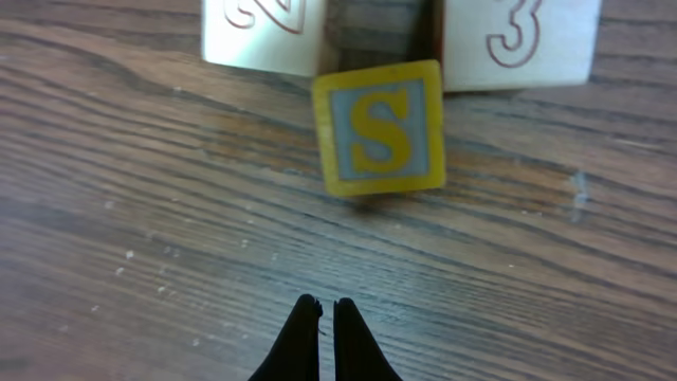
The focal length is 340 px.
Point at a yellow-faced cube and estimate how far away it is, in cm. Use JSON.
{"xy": [377, 104], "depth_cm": 8.1}
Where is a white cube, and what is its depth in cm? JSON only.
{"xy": [518, 42], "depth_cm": 7.4}
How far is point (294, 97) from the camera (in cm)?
11.5
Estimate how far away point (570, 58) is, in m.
0.07
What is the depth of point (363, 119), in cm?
8.3
